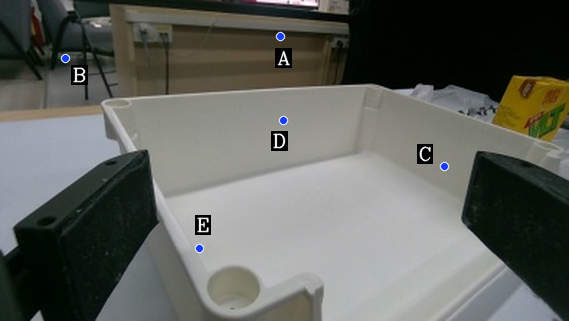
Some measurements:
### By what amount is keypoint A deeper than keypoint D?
Along the optical axis, keypoint A is offset behind keypoint D by 1.388 meters.

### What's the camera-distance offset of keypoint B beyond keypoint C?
The camera's distance to keypoint B is greater than its distance to keypoint C by 2.748 meters.

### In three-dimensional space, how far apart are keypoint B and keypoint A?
A straight line from keypoint B to keypoint A would be 2.610 meters long.

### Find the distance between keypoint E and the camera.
From where the picture was taken, keypoint E is about 0.221 meters away.

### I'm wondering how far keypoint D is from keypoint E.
From keypoint E to keypoint D it is 0.145 meters.

